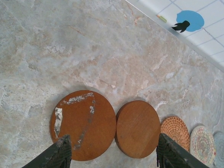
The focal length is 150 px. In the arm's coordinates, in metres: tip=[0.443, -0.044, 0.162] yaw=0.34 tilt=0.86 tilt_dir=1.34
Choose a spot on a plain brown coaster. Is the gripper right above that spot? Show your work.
Plain brown coaster: at (138, 128)
Where the gripper would land: (62, 131)
Gap right in the image: about 0.142 m
Gap up in the image: about 0.001 m
Image right, in the arm's axes = (cos(yaw), sin(yaw)) = (cos(0.34), sin(0.34)) = (0.943, 0.333)
Image up, in the arm's axes = (-sin(yaw), cos(yaw)) = (-0.333, 0.943)
Move = gap right * image right + gap up * image up = 0.142 * (0.943, 0.333) + 0.001 * (-0.333, 0.943) = (0.134, 0.048) m
Goal = tip + move = (0.443, -0.044) + (0.134, 0.048) = (0.577, 0.004) m
Length of the move = sqrt(0.134^2 + 0.048^2) = 0.142 m
Lined up (within 0.02 m)? 0.142 >= 0.02, so no
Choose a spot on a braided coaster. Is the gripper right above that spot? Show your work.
Braided coaster: at (203, 145)
Where the gripper would land: (62, 131)
Gap right in the image: about 0.360 m
Gap up in the image: about -0.048 m
Image right, in the arm's axes = (cos(yaw), sin(yaw)) = (cos(0.34), sin(0.34)) = (0.943, 0.333)
Image up, in the arm's axes = (-sin(yaw), cos(yaw)) = (-0.333, 0.943)
Move = gap right * image right + gap up * image up = 0.360 * (0.943, 0.333) + (-0.048) * (-0.333, 0.943) = (0.355, 0.075) m
Goal = tip + move = (0.443, -0.044) + (0.355, 0.075) = (0.798, 0.031) m
Length of the move = sqrt(0.355^2 + 0.075^2) = 0.363 m
Lined up (within 0.02 m)? 0.363 >= 0.02, so no
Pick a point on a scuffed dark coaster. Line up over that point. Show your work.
Scuffed dark coaster: at (83, 124)
Where the gripper would land: (62, 131)
Gap right in the image: about 0.032 m
Gap up in the image: about 0.009 m
Image right, in the arm's axes = (cos(yaw), sin(yaw)) = (cos(0.34), sin(0.34)) = (0.943, 0.333)
Image up, in the arm's axes = (-sin(yaw), cos(yaw)) = (-0.333, 0.943)
Move = gap right * image right + gap up * image up = 0.032 * (0.943, 0.333) + 0.009 * (-0.333, 0.943) = (0.027, 0.019) m
Goal = tip + move = (0.443, -0.044) + (0.027, 0.019) = (0.470, -0.025) m
Length of the move = sqrt(0.027^2 + 0.019^2) = 0.033 m
Lined up to begin with (within 0.02 m)? 0.033 >= 0.02, so no
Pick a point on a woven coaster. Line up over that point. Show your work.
Woven coaster: at (176, 130)
Where the gripper would land: (62, 131)
Gap right in the image: about 0.261 m
Gap up in the image: about -0.008 m
Image right, in the arm's axes = (cos(yaw), sin(yaw)) = (cos(0.34), sin(0.34)) = (0.943, 0.333)
Image up, in the arm's axes = (-sin(yaw), cos(yaw)) = (-0.333, 0.943)
Move = gap right * image right + gap up * image up = 0.261 * (0.943, 0.333) + (-0.008) * (-0.333, 0.943) = (0.249, 0.079) m
Goal = tip + move = (0.443, -0.044) + (0.249, 0.079) = (0.692, 0.035) m
Length of the move = sqrt(0.249^2 + 0.079^2) = 0.261 m
Lined up to begin with (within 0.02 m)? 0.261 >= 0.02, so no
